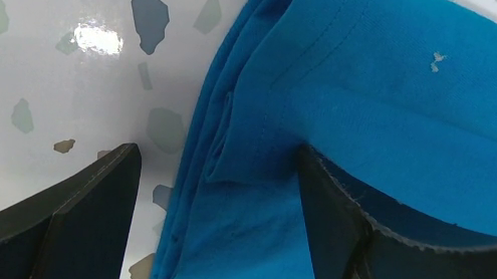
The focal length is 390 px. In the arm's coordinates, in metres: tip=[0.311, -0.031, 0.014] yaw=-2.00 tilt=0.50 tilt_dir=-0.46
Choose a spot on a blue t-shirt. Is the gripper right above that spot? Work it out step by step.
Blue t-shirt: pixel (394, 104)
Spot straight below the gripper: (217, 152)
Error right in the picture: about 0.065 m
Error up in the picture: about 0.020 m
Picture right, in the arm's axes = (cos(yaw), sin(yaw)) = (cos(-2.00), sin(-2.00)) = (-0.416, -0.909)
Picture up, in the arm's axes = (-sin(yaw), cos(yaw)) = (0.909, -0.416)
Move = error right * picture right + error up * picture up = 0.065 * (-0.416, -0.909) + 0.020 * (0.909, -0.416) = (-0.009, -0.067) m
Target = tip + move = (0.311, -0.031) + (-0.009, -0.067) = (0.302, -0.098) m
Distance to move = sqrt((-0.009)^2 + (-0.067)^2) = 0.068 m
Lined up (within 0.02 m)? 0.068 >= 0.02, so no
